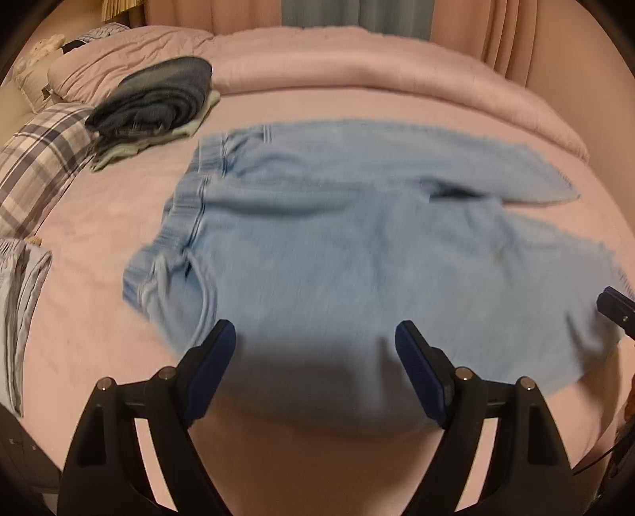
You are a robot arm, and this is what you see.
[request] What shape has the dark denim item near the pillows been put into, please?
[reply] A rolled-up bundle
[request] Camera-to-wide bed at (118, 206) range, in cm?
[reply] About 20.1 cm
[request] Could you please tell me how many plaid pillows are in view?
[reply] One
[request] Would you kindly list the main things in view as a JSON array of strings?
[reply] ["bed", "pink duvet", "light blue denim trousers", "rolled dark denim garment", "folded green cloth", "plaid pillow", "folded light-coloured garment", "curtains", "gripper fingers"]
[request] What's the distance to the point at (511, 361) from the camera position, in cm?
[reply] About 12.0 cm
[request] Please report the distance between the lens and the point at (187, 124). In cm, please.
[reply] About 28.8 cm
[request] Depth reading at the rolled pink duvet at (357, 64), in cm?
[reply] About 36.5 cm
